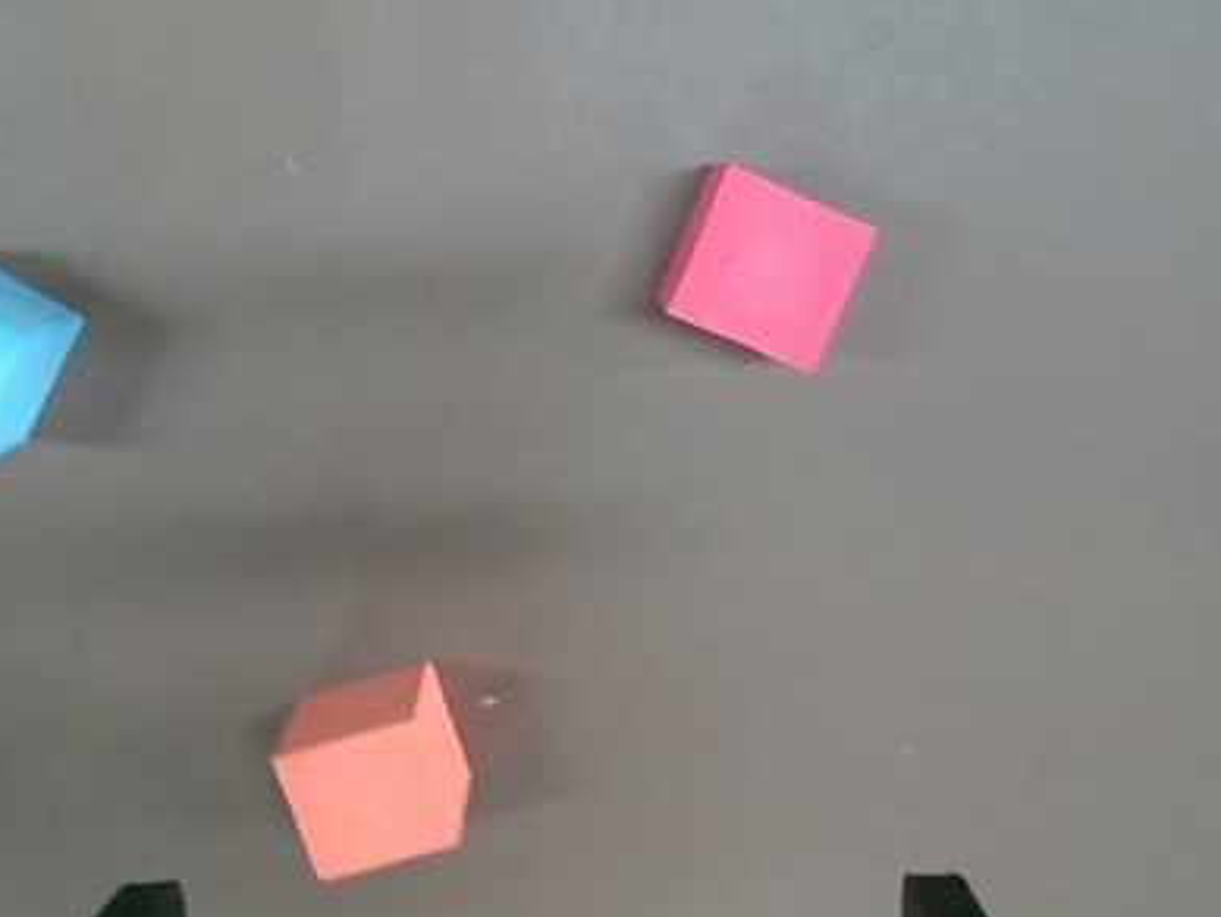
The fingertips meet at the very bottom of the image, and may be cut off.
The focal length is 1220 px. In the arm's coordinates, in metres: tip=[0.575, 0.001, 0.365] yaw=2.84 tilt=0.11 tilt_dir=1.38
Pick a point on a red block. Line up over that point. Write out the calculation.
Red block: pixel (371, 764)
Spot straight below the gripper: (581, 401)
Gap right in the picture ≈ -0.088 m
Gap up in the picture ≈ -0.139 m
Picture right, in the arm's axes = (cos(yaw), sin(yaw)) = (cos(2.84), sin(2.84)) = (-0.955, 0.297)
Picture up, in the arm's axes = (-sin(yaw), cos(yaw)) = (-0.297, -0.955)
Move = gap right × picture right + gap up × picture up = -0.088 × (-0.955, 0.297) + (-0.139) × (-0.297, -0.955) = (0.125, 0.107) m
New position = tip + move = (0.575, 0.001) + (0.125, 0.107) = (0.700, 0.108) m
Distance to move = √(0.125² + 0.107²) = 0.165 m
Lined up before moving (within 0.02 m)? 0.165 ≥ 0.02, so no
